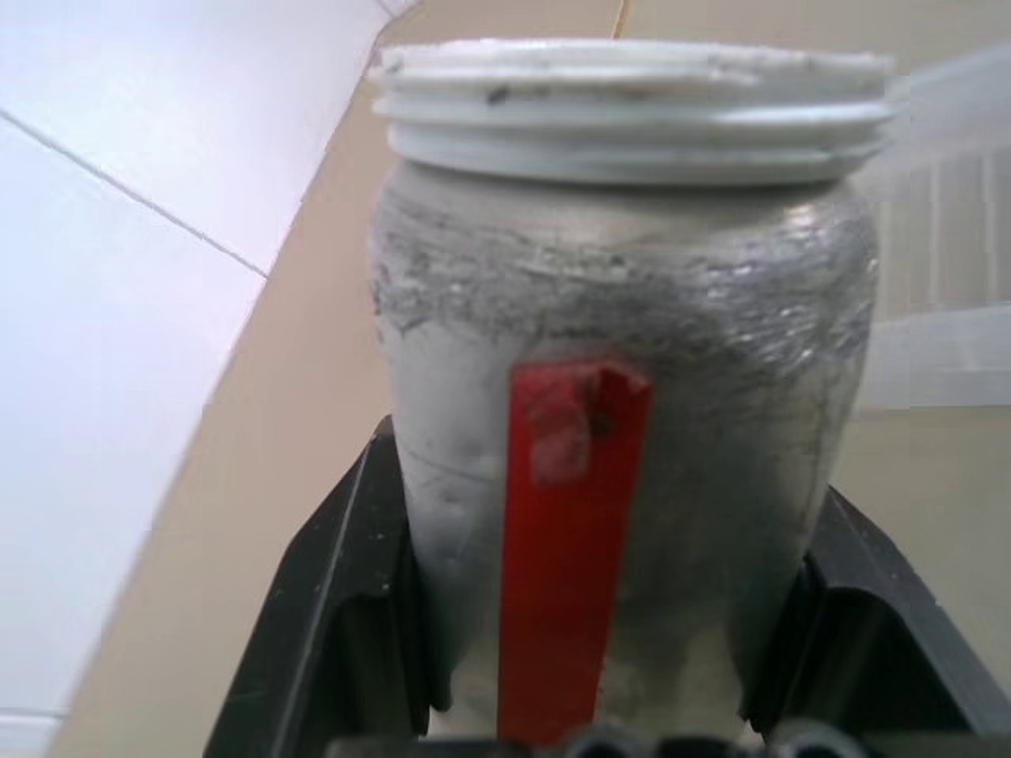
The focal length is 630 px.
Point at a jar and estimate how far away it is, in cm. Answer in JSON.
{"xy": [661, 267], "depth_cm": 5.2}
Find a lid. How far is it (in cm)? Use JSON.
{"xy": [594, 111], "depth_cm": 5.0}
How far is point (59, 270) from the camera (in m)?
0.49
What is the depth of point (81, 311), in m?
0.50
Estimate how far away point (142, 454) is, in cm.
52.0
